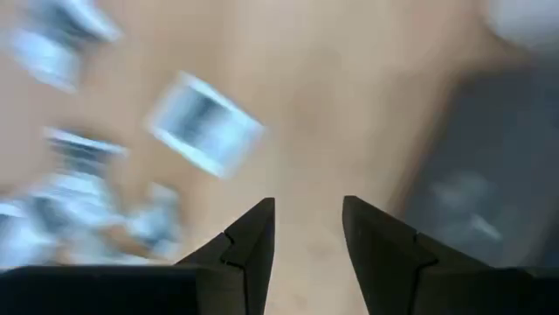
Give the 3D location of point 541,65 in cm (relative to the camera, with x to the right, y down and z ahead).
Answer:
(18.2, -6.5, 19.4)

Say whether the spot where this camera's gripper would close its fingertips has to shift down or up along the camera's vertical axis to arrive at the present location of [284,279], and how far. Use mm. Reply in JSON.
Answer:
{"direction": "down", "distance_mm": 80}

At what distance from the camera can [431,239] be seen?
0.07 metres

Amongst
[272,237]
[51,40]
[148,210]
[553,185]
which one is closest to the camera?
[272,237]

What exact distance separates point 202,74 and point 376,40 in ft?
0.38

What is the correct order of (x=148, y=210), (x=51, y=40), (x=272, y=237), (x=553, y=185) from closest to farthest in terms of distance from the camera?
1. (x=272, y=237)
2. (x=51, y=40)
3. (x=148, y=210)
4. (x=553, y=185)

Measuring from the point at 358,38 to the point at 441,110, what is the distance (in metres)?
0.08

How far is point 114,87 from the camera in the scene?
174mm

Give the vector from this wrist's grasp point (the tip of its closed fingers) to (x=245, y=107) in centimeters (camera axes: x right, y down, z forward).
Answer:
(-3.3, -5.3, 7.7)

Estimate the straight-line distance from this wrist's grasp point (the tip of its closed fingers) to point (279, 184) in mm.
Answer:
97

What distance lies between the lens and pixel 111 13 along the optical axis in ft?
0.54

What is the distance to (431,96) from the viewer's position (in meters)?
0.20

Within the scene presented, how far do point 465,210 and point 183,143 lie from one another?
227mm

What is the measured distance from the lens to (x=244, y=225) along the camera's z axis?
3.06 inches

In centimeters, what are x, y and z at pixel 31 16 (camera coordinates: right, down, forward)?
(-14.2, -8.1, 15.9)

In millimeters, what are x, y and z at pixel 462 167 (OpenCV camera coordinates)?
(142, 7, 217)

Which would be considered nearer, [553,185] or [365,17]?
[365,17]

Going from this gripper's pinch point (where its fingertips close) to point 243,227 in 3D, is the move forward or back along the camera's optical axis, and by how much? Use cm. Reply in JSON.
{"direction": "back", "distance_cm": 3.3}

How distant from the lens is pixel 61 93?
0.17m

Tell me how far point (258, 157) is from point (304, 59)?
0.07 meters

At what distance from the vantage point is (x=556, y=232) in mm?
243

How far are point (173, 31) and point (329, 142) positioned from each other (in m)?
0.12

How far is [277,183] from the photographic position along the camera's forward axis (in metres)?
0.20

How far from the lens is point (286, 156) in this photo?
200mm

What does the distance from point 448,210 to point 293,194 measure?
13.0 centimetres

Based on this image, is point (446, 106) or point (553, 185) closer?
point (446, 106)

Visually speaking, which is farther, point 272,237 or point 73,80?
point 73,80
